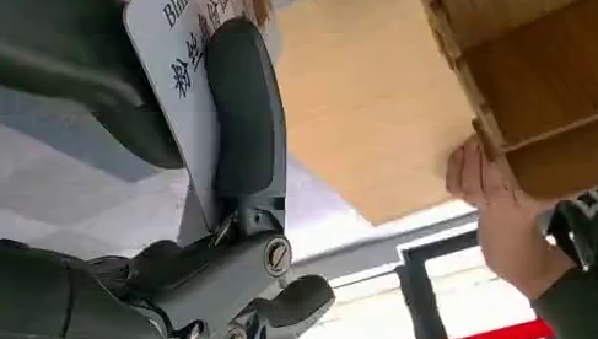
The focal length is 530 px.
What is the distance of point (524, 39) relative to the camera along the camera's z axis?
0.239m

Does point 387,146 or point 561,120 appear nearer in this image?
point 561,120

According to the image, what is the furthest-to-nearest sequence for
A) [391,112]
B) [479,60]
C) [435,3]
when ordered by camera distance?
[391,112] → [479,60] → [435,3]

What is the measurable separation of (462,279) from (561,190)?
3386 millimetres

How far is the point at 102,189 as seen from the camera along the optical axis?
2119 millimetres

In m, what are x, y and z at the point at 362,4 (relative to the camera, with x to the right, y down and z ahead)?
(0.035, -0.094, 0.306)

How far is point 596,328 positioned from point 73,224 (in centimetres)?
215.5

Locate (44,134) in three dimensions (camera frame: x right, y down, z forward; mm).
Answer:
(-848, -117, 1682)

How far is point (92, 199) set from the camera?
7.140ft

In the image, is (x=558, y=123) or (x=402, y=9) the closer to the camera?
(x=558, y=123)

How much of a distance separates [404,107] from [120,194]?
77.63 inches

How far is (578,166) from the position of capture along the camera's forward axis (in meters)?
0.239

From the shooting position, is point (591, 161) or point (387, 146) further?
point (387, 146)

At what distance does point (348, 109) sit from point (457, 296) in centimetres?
326.4

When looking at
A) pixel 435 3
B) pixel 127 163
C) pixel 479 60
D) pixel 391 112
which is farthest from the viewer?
pixel 127 163

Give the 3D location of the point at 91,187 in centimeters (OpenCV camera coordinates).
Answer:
(-84.7, 7.2, 208.2)

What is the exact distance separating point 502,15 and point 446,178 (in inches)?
12.80

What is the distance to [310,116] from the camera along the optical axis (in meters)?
0.409

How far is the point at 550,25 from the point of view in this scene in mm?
236

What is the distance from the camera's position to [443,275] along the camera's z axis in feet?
11.475

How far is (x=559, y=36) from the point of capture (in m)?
0.233

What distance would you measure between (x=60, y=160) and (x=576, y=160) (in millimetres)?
1875

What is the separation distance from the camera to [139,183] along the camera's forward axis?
2.148 m
